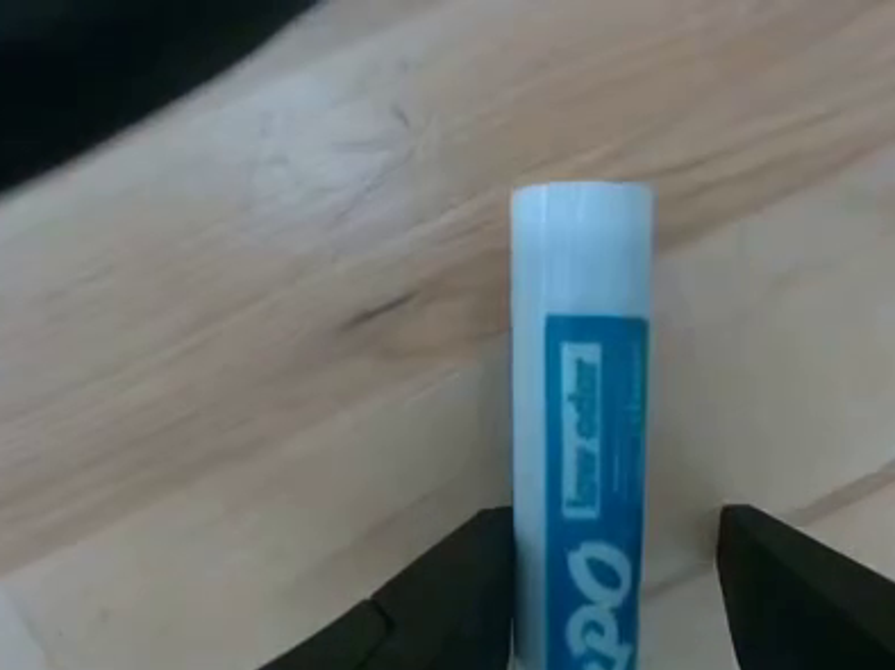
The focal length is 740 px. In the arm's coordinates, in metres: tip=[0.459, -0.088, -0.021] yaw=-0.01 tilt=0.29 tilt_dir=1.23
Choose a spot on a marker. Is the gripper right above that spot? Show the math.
Marker: pixel (582, 219)
Where the gripper would land: (622, 543)
Gap right in the picture ≈ -0.008 m
Gap up in the picture ≈ 0.043 m
Picture right, in the arm's axes = (cos(yaw), sin(yaw)) = (cos(-0.01), sin(-0.01)) = (1.000, -0.010)
Picture up, in the arm's axes = (-sin(yaw), cos(yaw)) = (0.010, 1.000)
Move = gap right · picture right + gap up · picture up = -0.008 · (1.000, -0.010) + 0.043 · (0.010, 1.000) = (-0.008, 0.043) m
Goal = tip + move = (0.459, -0.088) + (-0.008, 0.043) = (0.451, -0.045) m
Length of the move = √((-0.008)² + 0.043²) = 0.044 m
Lined up (within 0.02 m)? 0.044 ≥ 0.02, so no
